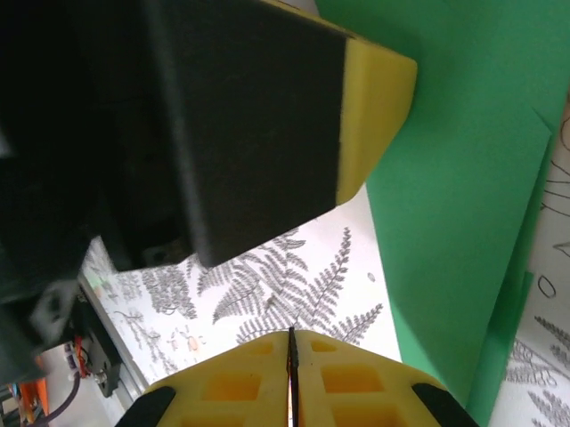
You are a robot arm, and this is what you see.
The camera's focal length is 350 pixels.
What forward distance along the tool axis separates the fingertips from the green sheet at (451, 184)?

0.020 m in the pointing direction.

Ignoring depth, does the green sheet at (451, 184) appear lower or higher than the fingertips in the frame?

The green sheet at (451, 184) is higher in the frame.

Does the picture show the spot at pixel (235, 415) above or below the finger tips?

In the picture, the spot at pixel (235, 415) is below the finger tips.

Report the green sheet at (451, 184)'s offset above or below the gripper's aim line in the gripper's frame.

Shift 0.039 m up.

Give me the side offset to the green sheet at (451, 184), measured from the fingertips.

0.044 m to the right, approximately.

